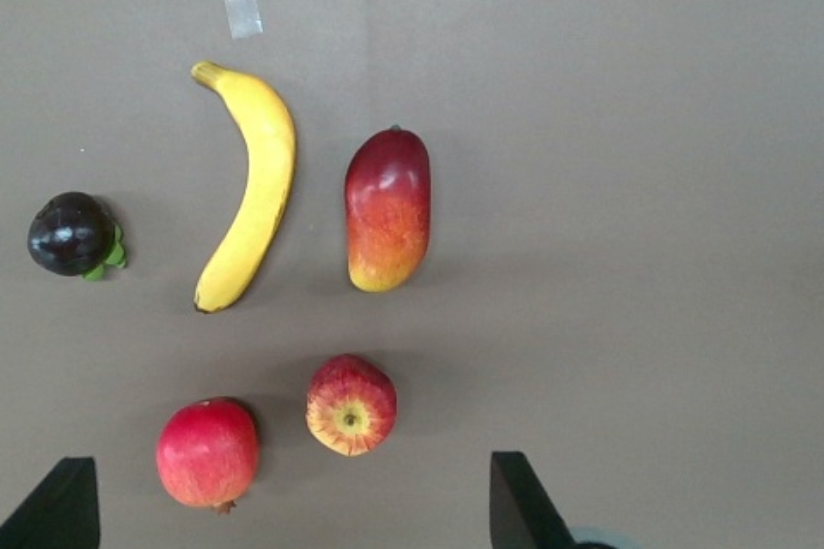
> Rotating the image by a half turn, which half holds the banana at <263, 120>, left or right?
right
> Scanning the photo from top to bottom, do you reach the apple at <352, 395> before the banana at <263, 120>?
no
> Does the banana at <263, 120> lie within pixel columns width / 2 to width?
no
